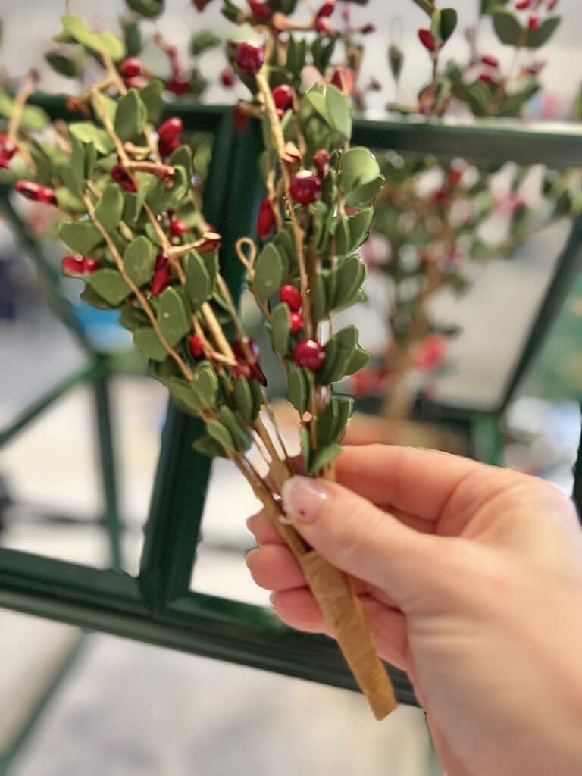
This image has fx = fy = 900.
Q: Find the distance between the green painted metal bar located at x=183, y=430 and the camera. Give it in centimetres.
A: 36.5
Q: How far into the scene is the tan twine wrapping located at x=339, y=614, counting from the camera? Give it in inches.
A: 12.5
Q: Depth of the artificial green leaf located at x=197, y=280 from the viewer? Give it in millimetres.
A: 293
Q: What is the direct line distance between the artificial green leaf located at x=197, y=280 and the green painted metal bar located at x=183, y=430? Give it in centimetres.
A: 9.0
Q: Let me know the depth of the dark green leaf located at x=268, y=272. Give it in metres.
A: 0.283
